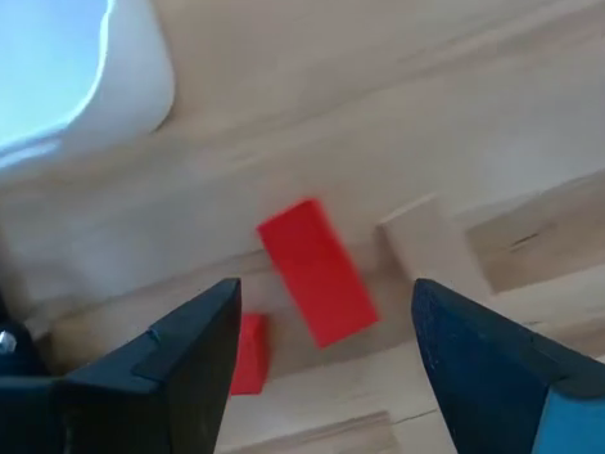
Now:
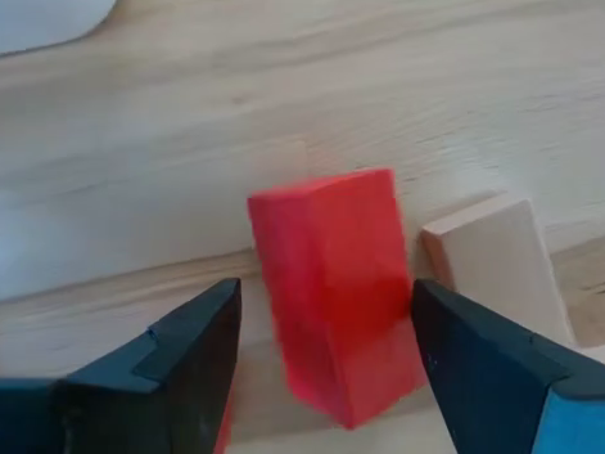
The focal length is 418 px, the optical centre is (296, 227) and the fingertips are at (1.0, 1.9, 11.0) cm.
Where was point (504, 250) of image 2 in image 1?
[426, 231]
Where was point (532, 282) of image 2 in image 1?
[449, 250]
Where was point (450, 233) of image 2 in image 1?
[390, 224]
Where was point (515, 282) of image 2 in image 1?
[438, 251]
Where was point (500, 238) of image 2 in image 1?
[422, 224]
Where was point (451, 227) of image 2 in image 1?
[390, 220]
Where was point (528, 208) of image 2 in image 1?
[437, 203]
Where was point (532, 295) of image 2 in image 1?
[455, 260]
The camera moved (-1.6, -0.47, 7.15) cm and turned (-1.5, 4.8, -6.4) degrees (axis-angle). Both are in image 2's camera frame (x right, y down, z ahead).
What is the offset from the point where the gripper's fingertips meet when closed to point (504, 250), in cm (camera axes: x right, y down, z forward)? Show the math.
Same point in image 1: (426, 231)
Lens distortion: small
Without the rotation = (426, 231) rotated by (1.5, -4.8, 6.4) degrees = (388, 232)
Parallax in x = 388 - 504 = -116 px
Pixels from centre = 388 - 296 = 92 px
Depth = (focal length · move right - pixels from centre · move ahead) / parallax = (418 · (-1.6) - 92 · 7.15) / (-116) = (-668.8 - 657.8) / (-116) = -1326.6 / (-116) = 11.4 cm
Right of the camera = (x - centre x) · depth / focal length = (504 - 296) · 11.4 / 418 = 5.7 cm
Down from the camera = (y - centre y) · depth / focal length = (250 - 227) · 11.4 / 418 = 0.6 cm
Offset = (right, down, depth) - fingertips = (5.7, 0.6, 11.4) - (1.0, 1.9, 11.0) = (4.7, -1.3, 0.4) cm
Between the fingers? maybe
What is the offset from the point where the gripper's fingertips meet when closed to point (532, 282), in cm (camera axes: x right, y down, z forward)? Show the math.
Same point in image 1: (449, 250)
Lens distortion: small
Without the rotation = (449, 250) rotated by (1.5, -4.8, 6.4) degrees = (407, 253)
Parallax in x = 407 - 532 = -125 px
Pixels from centre = 407 - 296 = 111 px
Depth = (focal length · move right - pixels from centre · move ahead) / parallax = (418 · (-1.6) - 111 · 7.15) / (-125) = (-668.8 - 793.65) / (-125) = -1462.45 / (-125) = 11.7 cm
Right of the camera = (x - centre x) · depth / focal length = (532 - 296) · 11.7 / 418 = 6.6 cm
Down from the camera = (y - centre y) · depth / focal length = (282 - 227) · 11.7 / 418 = 1.5 cm
Offset = (right, down, depth) - fingertips = (6.6, 1.5, 11.7) - (1.0, 1.9, 11.0) = (5.6, -0.4, 0.7) cm
Between the fingers? no
